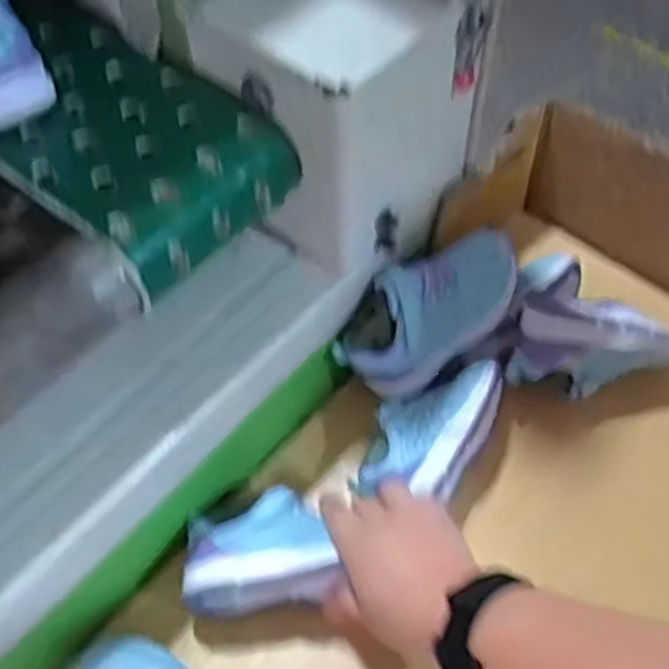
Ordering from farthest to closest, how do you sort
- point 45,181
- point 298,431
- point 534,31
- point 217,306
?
point 534,31, point 298,431, point 217,306, point 45,181

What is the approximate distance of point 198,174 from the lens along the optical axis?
1.645 feet

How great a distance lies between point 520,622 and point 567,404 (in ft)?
0.93

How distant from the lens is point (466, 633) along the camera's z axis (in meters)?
0.44

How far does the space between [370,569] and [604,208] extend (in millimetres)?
417

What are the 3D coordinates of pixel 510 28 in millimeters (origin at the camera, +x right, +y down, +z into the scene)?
(483, -838, 2262)

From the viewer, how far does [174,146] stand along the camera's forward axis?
0.51 meters

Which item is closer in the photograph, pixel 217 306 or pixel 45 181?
pixel 45 181

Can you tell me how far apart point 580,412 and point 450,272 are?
0.552 feet

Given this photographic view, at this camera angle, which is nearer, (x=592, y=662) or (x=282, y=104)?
(x=592, y=662)

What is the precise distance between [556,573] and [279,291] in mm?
310

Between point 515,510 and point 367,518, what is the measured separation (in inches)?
6.38

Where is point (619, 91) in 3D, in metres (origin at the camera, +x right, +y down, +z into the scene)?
(0.706, -0.601, 2.021)

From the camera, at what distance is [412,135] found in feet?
1.85

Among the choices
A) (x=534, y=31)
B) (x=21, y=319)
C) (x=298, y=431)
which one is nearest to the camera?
(x=21, y=319)

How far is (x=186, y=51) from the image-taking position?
54.4 centimetres

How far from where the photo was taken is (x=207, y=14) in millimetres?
505

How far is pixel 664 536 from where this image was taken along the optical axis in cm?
64.2

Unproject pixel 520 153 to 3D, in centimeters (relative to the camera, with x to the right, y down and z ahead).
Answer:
(16.6, -16.1, 72.7)

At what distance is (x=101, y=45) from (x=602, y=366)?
1.416 ft

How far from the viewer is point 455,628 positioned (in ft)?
1.45

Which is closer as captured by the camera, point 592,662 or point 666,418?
point 592,662

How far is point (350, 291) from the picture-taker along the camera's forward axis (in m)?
0.62
